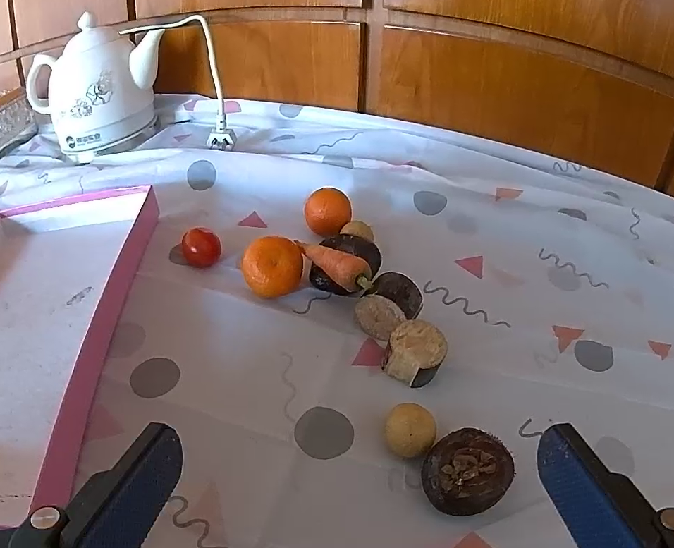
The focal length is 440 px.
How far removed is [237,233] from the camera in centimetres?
35.1

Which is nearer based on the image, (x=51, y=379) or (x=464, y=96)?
(x=51, y=379)

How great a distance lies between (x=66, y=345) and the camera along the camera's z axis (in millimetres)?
243

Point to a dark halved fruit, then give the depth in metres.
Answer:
(467, 470), 0.174 metres

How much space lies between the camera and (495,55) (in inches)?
16.51

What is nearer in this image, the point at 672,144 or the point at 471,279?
the point at 471,279

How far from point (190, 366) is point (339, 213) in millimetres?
164

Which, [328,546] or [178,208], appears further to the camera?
[178,208]

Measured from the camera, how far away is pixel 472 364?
0.251m

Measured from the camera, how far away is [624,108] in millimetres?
389

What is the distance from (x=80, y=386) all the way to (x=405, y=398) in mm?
180

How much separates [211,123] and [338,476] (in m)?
0.506

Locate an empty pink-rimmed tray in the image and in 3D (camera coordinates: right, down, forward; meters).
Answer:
(115,292), at (-0.147, 0.011, 0.262)

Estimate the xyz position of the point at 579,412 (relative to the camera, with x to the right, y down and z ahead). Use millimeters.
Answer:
(144, 81, 220)

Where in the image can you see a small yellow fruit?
(409,429)

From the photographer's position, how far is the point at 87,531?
0.060 m

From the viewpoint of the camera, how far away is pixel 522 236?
1.181ft

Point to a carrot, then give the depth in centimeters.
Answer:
(337, 264), 26.8 centimeters

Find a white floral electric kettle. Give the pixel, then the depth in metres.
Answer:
(97, 91), 0.450 metres

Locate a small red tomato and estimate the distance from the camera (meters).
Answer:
(201,247), 0.306 meters

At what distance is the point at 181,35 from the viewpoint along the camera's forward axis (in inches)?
20.86

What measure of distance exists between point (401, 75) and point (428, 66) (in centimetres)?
3.5

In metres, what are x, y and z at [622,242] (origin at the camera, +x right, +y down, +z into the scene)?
(0.258, -0.032, 0.334)
